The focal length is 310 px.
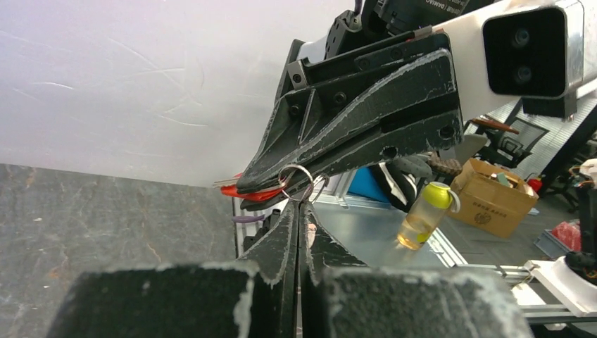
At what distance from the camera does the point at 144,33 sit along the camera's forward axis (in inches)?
22.02

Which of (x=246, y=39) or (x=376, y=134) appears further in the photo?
(x=246, y=39)

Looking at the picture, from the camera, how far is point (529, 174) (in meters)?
3.527

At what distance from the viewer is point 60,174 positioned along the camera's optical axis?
1.971 feet

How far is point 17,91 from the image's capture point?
55.8 centimetres

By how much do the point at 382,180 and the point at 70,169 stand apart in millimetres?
755

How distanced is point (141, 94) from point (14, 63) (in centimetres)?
20.4

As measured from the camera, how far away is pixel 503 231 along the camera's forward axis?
2661mm

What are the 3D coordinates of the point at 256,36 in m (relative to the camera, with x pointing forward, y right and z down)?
(0.609, -0.094, -0.267)

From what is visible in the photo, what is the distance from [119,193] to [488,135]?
3.825m

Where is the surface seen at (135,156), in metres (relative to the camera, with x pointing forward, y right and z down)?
(0.675, -0.375, -0.030)

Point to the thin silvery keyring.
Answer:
(296, 167)

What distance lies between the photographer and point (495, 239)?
2.631 m

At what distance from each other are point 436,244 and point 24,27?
984 millimetres

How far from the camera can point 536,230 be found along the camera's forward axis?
3.068 m

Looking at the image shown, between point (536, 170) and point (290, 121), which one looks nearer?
point (290, 121)

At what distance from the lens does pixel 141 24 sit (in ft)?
1.809

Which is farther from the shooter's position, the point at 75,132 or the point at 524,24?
the point at 75,132
